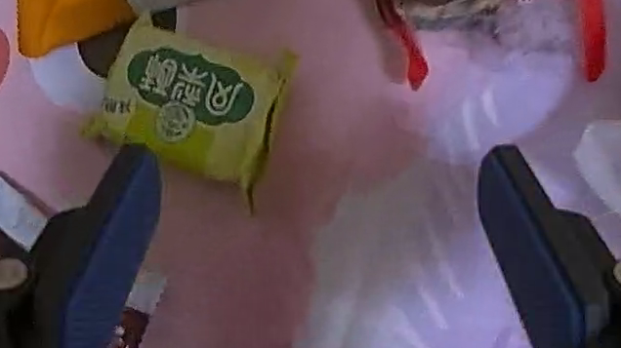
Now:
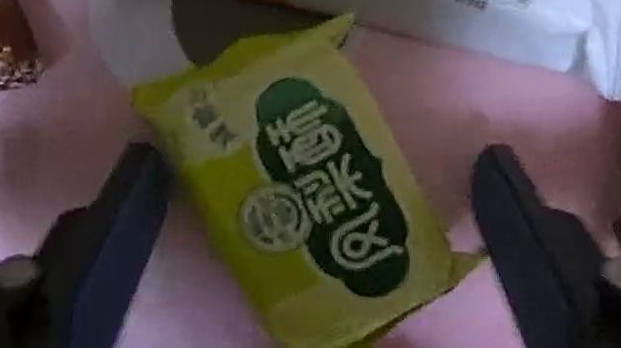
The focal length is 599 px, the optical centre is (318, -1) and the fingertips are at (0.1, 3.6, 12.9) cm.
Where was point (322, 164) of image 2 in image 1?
[176, 79]
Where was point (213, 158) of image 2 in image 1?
[128, 120]
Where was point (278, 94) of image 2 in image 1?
[135, 66]
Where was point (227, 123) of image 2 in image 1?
[123, 100]
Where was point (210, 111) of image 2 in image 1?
[112, 102]
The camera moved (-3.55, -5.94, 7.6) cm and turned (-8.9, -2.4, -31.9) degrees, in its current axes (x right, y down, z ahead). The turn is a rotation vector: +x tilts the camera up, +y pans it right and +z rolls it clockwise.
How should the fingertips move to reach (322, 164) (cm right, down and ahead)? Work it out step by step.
Match in image 1: (176, 79)
Lens distortion: small
Corrected for the turn = (176, 79) rotated by (8.9, 2.4, 31.9) degrees = (205, -90)
Shift in y = -90 − 164 = -254 px
Pixels from centre = -90 − (-1) = -89 px
Depth = (focal length × move down − pixels from centre × move ahead) ÷ shift = (599 × (-5.94) − (-89) × 7.6) ÷ (-254) = (-3558.06 − (-676.4)) ÷ (-254) = -2881.66 ÷ (-254) = 11.3 cm
Right of the camera = (x − centre x) × depth ÷ focal length = (322 − 318) × 11.3 ÷ 599 = 0.1 cm
Down from the camera = (y − centre y) × depth ÷ focal length = (164 − (-1)) × 11.3 ÷ 599 = 3.1 cm
From the fingertips = (right, down, depth) − fingertips = (0.1, 3.1, 11.3) − (0.1, 3.6, 12.9) = (0.0, -0.5, -1.6) cm
Would closing now pinch that exact spot? yes
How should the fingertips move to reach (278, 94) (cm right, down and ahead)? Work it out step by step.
Match in image 1: (135, 66)
Lens distortion: small
Corrected for the turn = (135, 66) rotated by (8.9, 2.4, 31.9) degrees = (177, -122)
Shift in y = -122 − 94 = -216 px
Pixels from centre = -122 − (-1) = -121 px
Depth = (focal length × move down − pixels from centre × move ahead) ÷ shift = (599 × (-5.94) − (-121) × 7.6) ÷ (-216) = (-3558.06 − (-919.6)) ÷ (-216) = -2638.46 ÷ (-216) = 12.2 cm
Right of the camera = (x − centre x) × depth ÷ focal length = (278 − 318) × 12.2 ÷ 599 = -0.8 cm
Down from the camera = (y − centre y) × depth ÷ focal length = (94 − (-1)) × 12.2 ÷ 599 = 1.9 cm
From the fingertips = (right, down, depth) − fingertips = (-0.8, 1.9, 12.2) − (0.1, 3.6, 12.9) = (-0.9, -1.7, -0.7) cm
Would closing now pinch that exact spot? no
